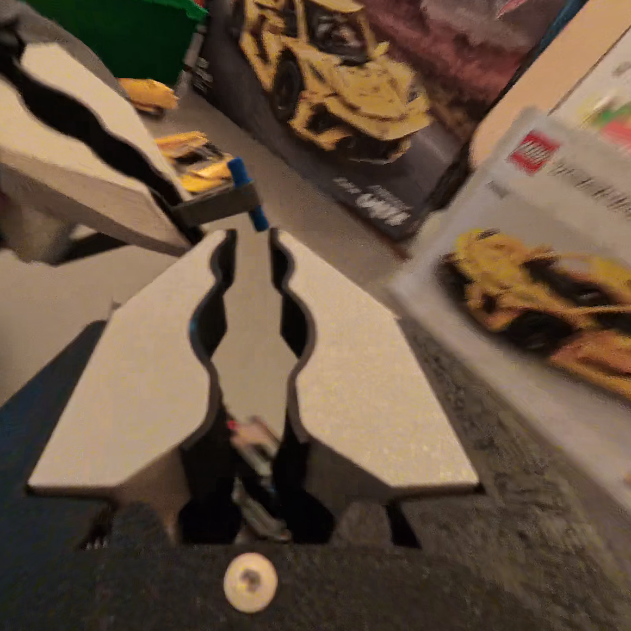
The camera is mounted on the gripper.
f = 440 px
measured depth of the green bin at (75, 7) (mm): 421
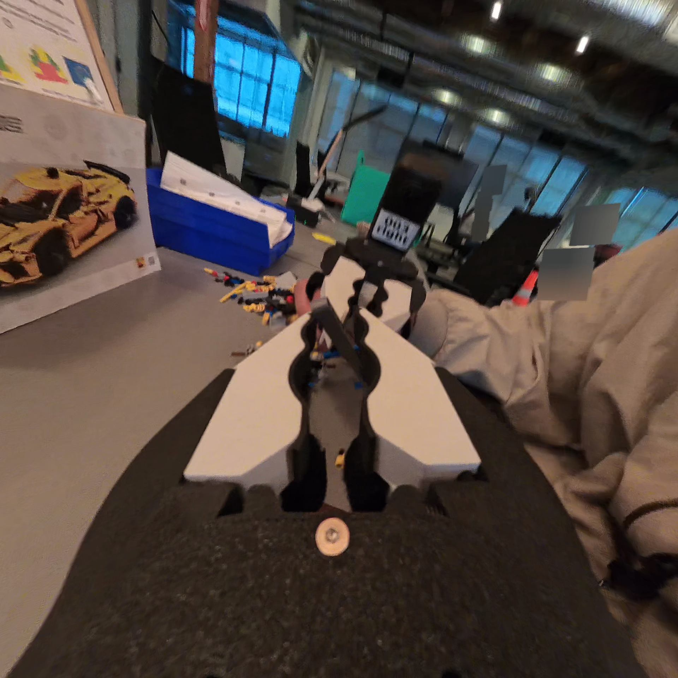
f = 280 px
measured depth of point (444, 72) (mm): 4700
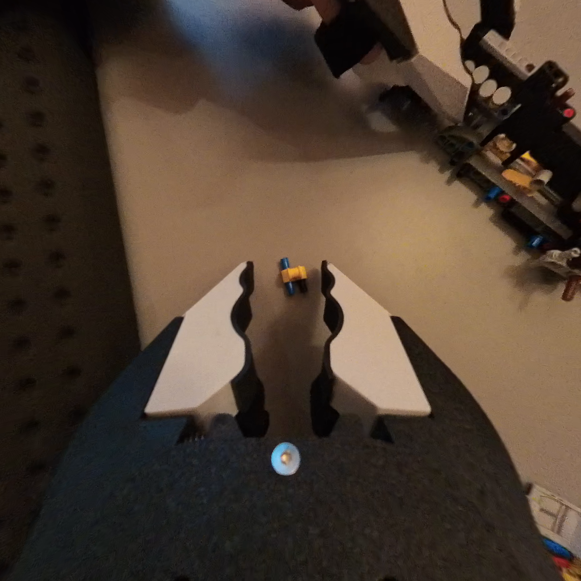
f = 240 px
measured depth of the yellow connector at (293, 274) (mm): 148
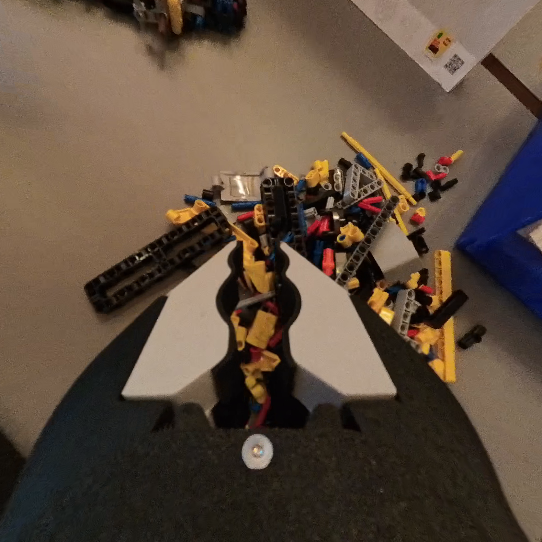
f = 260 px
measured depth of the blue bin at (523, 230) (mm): 173
